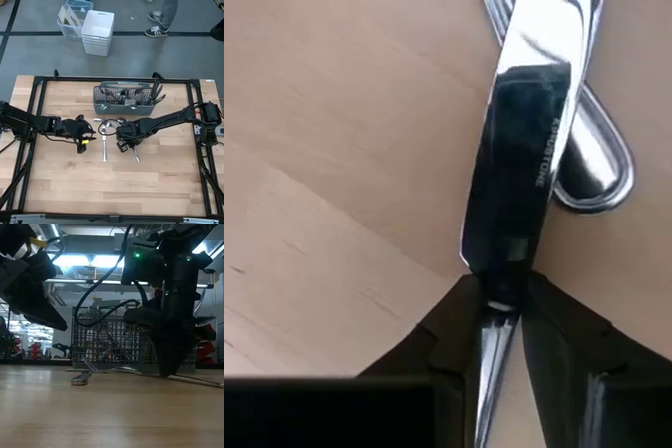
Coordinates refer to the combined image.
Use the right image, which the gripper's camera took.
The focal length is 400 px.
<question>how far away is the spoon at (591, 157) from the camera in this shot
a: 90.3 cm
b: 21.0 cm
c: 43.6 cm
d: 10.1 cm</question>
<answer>d: 10.1 cm</answer>
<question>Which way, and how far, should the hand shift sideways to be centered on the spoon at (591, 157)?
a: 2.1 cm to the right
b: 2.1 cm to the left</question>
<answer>a: 2.1 cm to the right</answer>
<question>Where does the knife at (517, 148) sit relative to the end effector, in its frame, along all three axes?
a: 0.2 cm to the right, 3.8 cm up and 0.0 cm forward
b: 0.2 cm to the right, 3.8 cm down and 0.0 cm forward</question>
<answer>a: 0.2 cm to the right, 3.8 cm up and 0.0 cm forward</answer>
